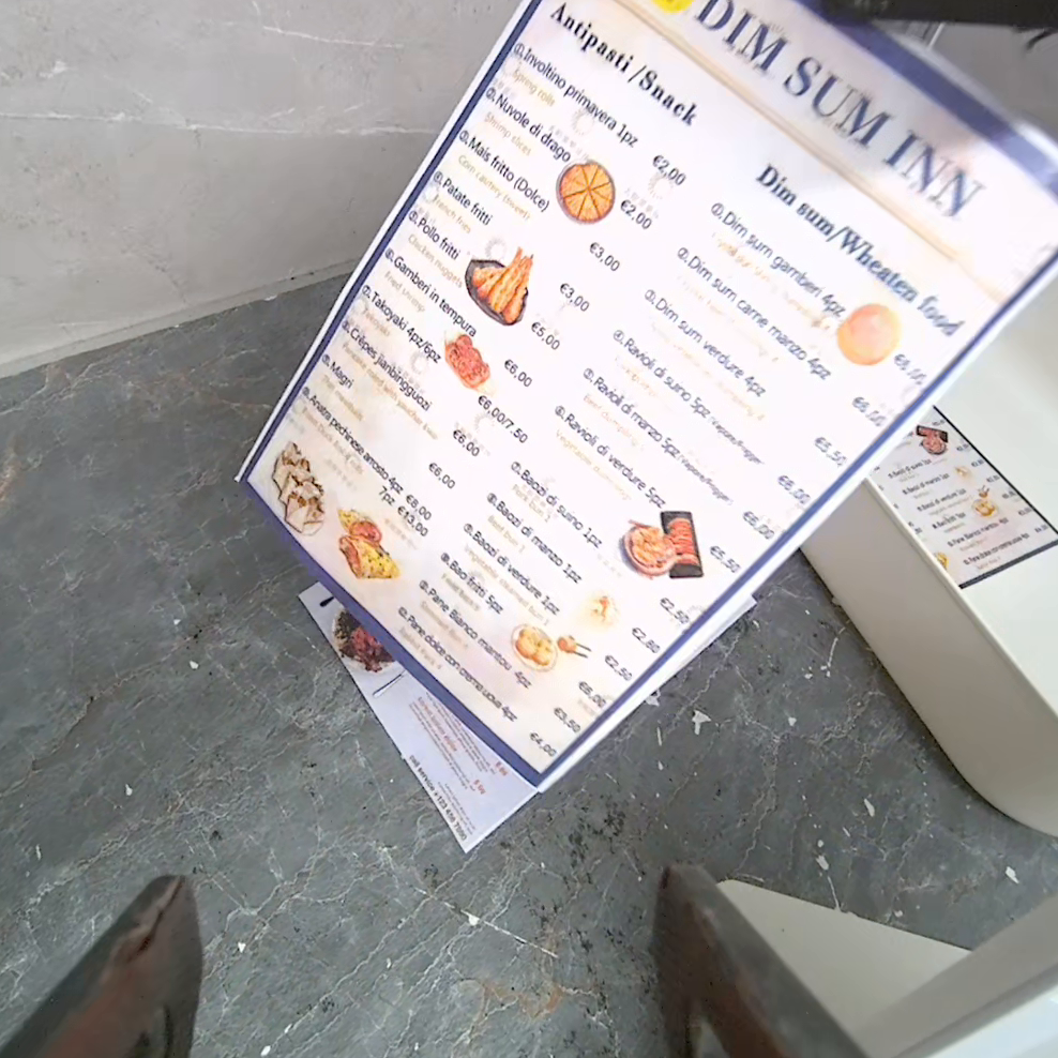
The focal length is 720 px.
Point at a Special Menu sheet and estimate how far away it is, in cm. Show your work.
Position in the image: (722, 223)
Opposite edges: (442, 133), (834, 505)
Size in pixels = √((834 − 442)² + (505 − 133)²) = 540 px
Real size ≈ 16.6 cm
Distance from the camera = focal length × real size ÷ size in pixels = 720 × 16.6 ÷ 540 = 22.1 cm
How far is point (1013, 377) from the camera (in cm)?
48.2
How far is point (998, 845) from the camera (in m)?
0.326
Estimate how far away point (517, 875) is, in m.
0.306
